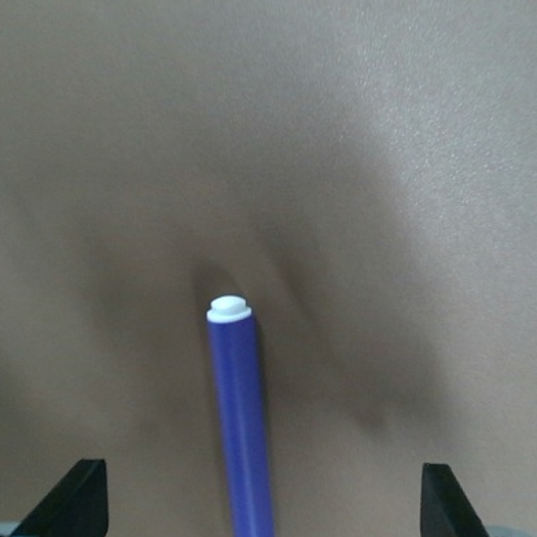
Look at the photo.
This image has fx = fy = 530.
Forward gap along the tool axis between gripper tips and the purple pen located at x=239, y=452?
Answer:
About 0.024 m along the axis.
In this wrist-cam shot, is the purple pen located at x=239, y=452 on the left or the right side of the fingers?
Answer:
Left!
